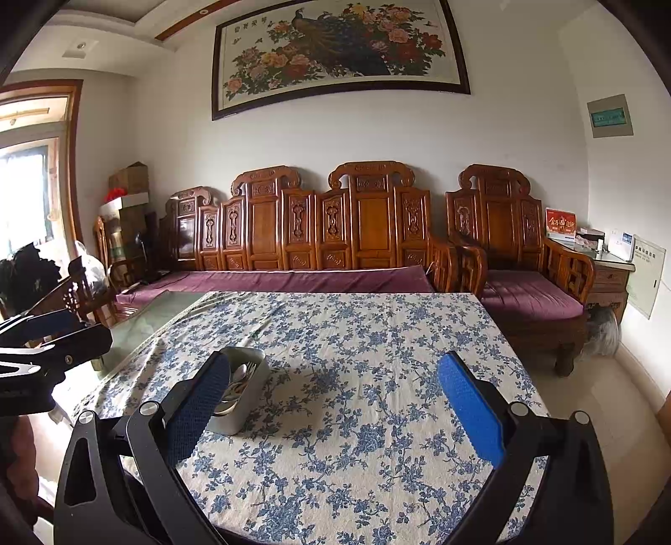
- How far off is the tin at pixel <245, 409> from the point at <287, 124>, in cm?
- about 166.8 centimetres
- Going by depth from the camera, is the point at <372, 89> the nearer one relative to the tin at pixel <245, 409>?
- no
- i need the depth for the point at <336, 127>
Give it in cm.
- about 142.8 centimetres
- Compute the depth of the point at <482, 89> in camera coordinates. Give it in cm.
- about 112.3 centimetres
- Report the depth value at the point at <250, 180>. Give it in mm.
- about 1603 millimetres
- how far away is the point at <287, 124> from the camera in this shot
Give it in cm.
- about 147.0 centimetres
